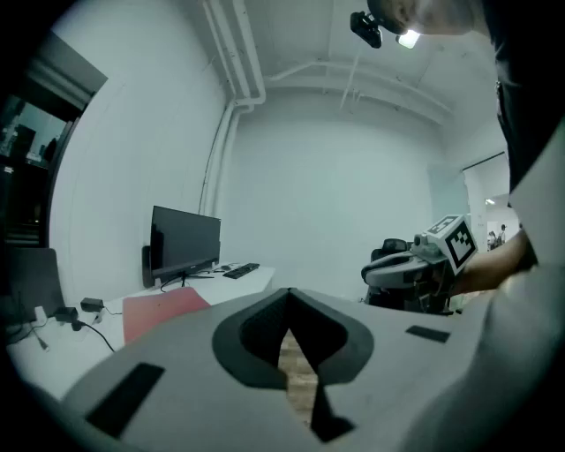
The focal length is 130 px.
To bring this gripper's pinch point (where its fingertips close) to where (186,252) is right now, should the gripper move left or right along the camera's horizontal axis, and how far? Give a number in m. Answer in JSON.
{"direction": "left", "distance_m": 0.657}

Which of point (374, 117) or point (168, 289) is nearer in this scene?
point (168, 289)

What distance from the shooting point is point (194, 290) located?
0.684m

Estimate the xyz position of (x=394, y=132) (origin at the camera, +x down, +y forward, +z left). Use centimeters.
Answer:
(-138.9, 143.2, -165.5)

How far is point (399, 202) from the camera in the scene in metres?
1.440

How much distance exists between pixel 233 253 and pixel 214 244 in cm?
48.9

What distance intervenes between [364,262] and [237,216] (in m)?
1.646

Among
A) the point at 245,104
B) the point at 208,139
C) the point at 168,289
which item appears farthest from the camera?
the point at 245,104

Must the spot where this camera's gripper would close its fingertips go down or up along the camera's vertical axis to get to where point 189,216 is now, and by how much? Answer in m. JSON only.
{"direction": "up", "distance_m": 0.105}

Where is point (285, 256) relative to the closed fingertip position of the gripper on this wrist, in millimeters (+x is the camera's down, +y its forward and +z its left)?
(314, 1394, -3)

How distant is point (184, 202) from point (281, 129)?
1.433 m

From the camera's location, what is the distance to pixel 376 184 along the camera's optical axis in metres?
1.456

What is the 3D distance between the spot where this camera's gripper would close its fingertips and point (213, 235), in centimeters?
112.1

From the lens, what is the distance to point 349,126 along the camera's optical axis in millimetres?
1474

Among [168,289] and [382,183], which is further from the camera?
[382,183]

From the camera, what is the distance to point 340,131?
147.8 cm

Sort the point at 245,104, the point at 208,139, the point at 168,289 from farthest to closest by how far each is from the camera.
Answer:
the point at 245,104
the point at 208,139
the point at 168,289

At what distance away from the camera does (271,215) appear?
1511 millimetres

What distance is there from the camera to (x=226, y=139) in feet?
4.650

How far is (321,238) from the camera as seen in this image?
4.885ft

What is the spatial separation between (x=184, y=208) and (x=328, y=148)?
1.690 m

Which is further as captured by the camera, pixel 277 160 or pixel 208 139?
pixel 277 160

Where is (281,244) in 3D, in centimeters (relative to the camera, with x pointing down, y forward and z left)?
(22.4, 150.7, 3.9)

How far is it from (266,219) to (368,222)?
1.234m

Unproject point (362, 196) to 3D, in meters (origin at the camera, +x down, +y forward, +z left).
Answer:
(-0.342, 1.467, -0.943)

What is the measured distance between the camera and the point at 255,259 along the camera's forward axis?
4.974 feet

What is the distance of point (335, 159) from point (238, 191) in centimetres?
124.3
